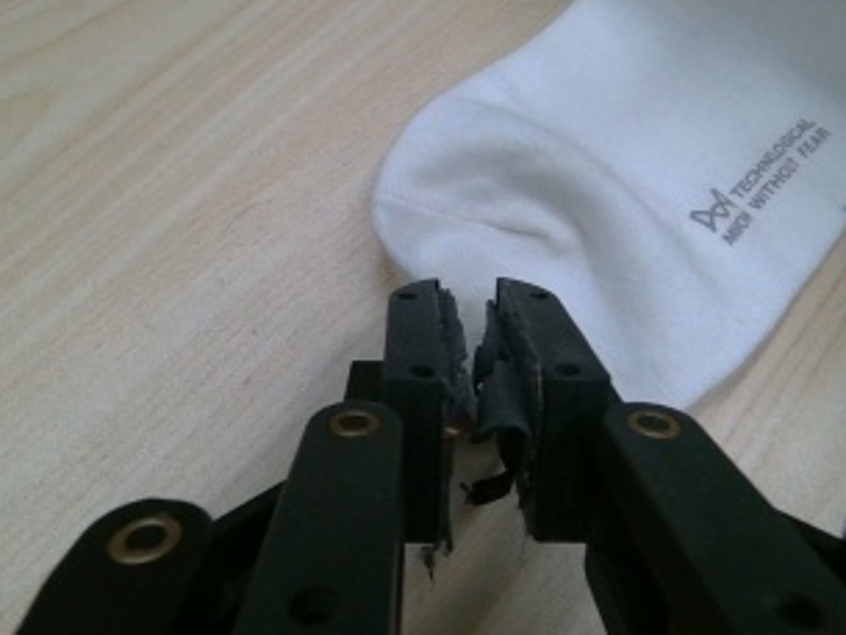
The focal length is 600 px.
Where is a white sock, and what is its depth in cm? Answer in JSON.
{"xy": [642, 170], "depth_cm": 12.6}
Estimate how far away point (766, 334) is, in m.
0.12
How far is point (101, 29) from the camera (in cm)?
15.0
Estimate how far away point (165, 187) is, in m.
0.13
